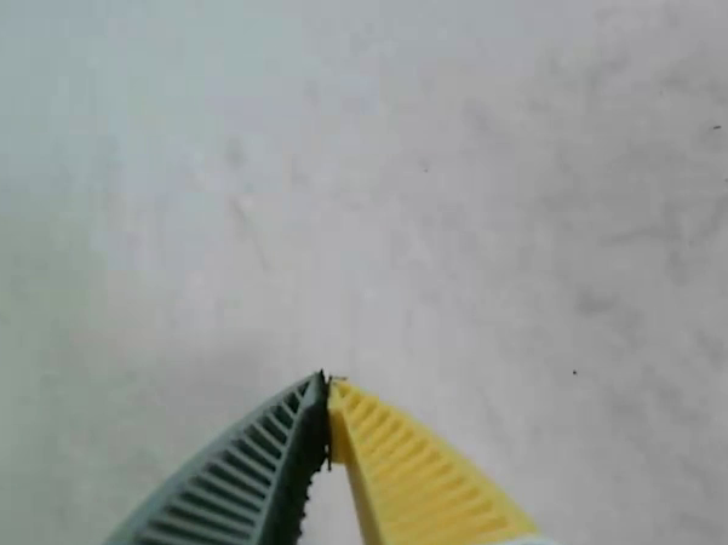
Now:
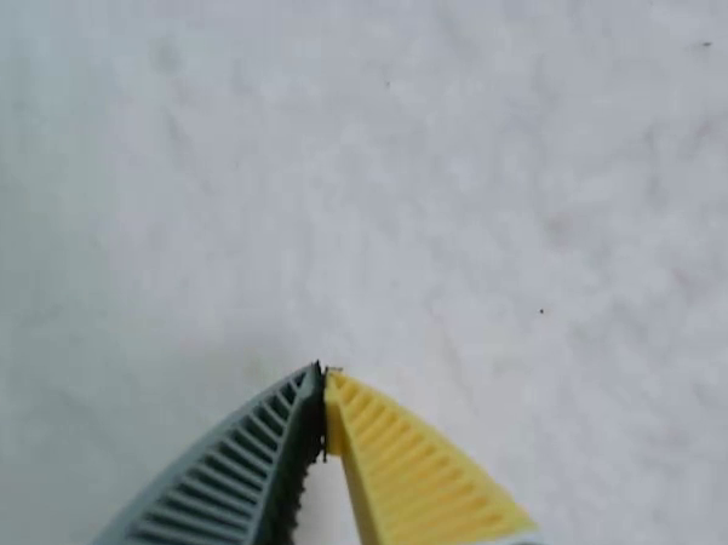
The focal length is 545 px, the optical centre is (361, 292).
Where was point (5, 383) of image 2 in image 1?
[83, 427]
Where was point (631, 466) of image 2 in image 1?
[664, 518]
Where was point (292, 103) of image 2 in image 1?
[343, 179]
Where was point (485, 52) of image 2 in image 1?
[515, 134]
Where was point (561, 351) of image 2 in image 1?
[593, 406]
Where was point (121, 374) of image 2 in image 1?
[187, 420]
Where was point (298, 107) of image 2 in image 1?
[348, 182]
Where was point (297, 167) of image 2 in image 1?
[347, 235]
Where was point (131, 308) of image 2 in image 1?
[197, 360]
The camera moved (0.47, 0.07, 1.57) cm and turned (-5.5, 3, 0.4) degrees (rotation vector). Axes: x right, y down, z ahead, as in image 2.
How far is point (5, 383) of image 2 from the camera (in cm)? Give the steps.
Match in image 1: (83, 427)
Lens distortion: small
Corrected for the turn = (83, 427) rotated by (5.5, -3, -0.4) degrees = (53, 378)
Parallax in x = 53 − 5 = 48 px
Pixels from centre = 53 − 361 = -308 px
Depth = (focal length × move right − pixels from centre × move ahead) / parallax = (545 × 0.47 − (-308) × 1.57) / 48 = (256.15 − (-483.56)) / 48 = 739.71 / 48 = 15.4 cm
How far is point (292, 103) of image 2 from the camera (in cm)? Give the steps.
Match in image 1: (343, 179)
Lens distortion: small
Corrected for the turn = (343, 179) rotated by (5.5, -3, -0.4) degrees = (313, 123)
Parallax in x = 313 − 292 = 21 px
Pixels from centre = 313 − 361 = -48 px
Depth = (focal length × move right − pixels from centre × move ahead) / parallax = (545 × 0.47 − (-48) × 1.57) / 21 = (256.15 − (-75.36)) / 21 = 331.51 / 21 = 15.8 cm
